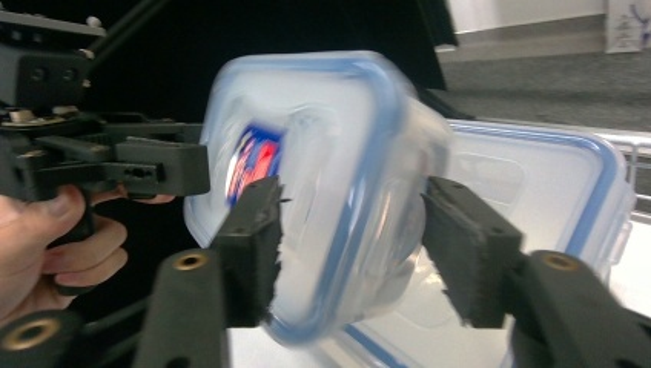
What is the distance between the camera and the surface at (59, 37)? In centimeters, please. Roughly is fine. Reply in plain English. The surface at (59, 37) has a depth from the camera of 19 centimeters.
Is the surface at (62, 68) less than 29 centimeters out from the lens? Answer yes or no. Yes.
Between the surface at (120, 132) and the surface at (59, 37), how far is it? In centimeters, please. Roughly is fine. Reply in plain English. The real-world distance between the surface at (59, 37) and the surface at (120, 132) is approximately 6 centimeters.
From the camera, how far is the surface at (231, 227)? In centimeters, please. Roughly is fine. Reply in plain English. The distance between the lens and the surface at (231, 227) is 7 centimeters.
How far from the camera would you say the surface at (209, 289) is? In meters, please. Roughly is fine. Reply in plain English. The distance from the camera to the surface at (209, 289) is 0.06 meters.
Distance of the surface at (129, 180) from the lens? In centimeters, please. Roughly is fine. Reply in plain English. Looking through the camera, the surface at (129, 180) is about 15 centimeters away.
